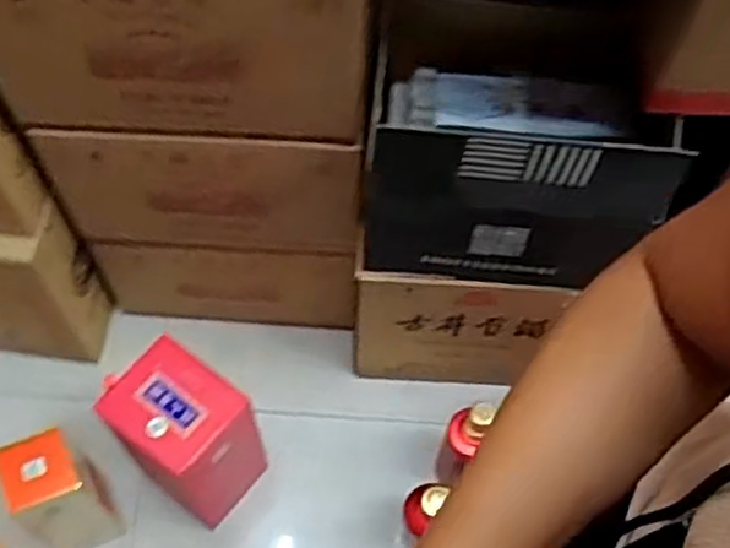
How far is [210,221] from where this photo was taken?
118.6 centimetres

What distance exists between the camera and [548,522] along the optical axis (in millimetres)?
351

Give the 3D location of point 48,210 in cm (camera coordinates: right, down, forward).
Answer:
(-44.3, -8.4, 117.8)

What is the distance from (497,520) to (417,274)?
0.789 meters

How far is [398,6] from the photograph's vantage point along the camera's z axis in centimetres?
100.7

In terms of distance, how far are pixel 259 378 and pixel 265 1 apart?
2.294ft

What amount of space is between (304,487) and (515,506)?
1.035 meters

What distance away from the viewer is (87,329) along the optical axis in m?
1.372

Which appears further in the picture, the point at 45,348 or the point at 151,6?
the point at 45,348

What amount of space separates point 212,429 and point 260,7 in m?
0.513

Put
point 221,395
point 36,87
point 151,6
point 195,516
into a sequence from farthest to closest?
point 195,516
point 221,395
point 36,87
point 151,6

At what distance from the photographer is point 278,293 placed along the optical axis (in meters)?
1.348

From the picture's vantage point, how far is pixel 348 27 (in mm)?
882

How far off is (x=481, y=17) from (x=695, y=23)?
29.9cm

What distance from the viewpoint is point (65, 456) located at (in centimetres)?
110.5

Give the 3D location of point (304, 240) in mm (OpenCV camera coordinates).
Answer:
(-90, -41, 1227)

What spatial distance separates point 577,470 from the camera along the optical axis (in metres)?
0.357

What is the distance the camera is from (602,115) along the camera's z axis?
42.87 inches

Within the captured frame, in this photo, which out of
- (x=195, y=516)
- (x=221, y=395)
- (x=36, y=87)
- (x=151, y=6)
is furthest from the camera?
(x=195, y=516)

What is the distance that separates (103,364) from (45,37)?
68.6 cm

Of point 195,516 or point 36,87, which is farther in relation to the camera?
point 195,516

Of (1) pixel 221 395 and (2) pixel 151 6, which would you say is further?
(1) pixel 221 395

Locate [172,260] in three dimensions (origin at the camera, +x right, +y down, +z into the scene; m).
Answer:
(-0.294, -0.015, 1.276)
